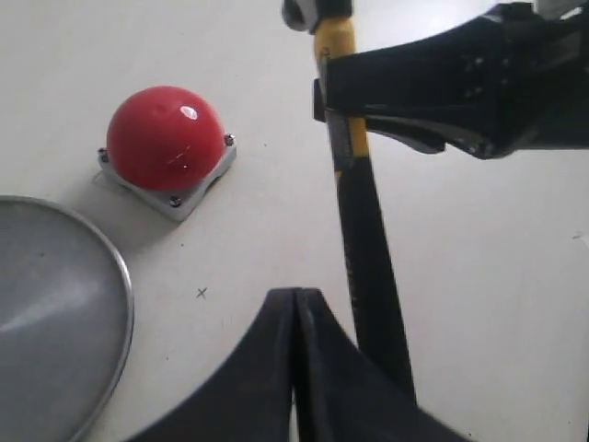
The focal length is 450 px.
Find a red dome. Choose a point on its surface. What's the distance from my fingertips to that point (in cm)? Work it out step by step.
Where the fingertips would meet: at (299, 321), depth ~ 12.0 cm
Red dome: at (164, 137), depth ~ 33.3 cm
Ahead = object depth - fingertip depth = 33.3 - 12.0 = 21.3 cm
Right of the fingertips ~ -9.6 cm
Down from the fingertips ~ -7.8 cm
Straight-line distance = sqrt(ahead**2 + right**2 + down**2) = sqrt(21.3**2 + (-9.6)**2 + (-7.8)**2) = 24.6 cm
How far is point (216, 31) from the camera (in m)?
0.479
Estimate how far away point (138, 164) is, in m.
0.339
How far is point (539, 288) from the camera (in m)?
0.398
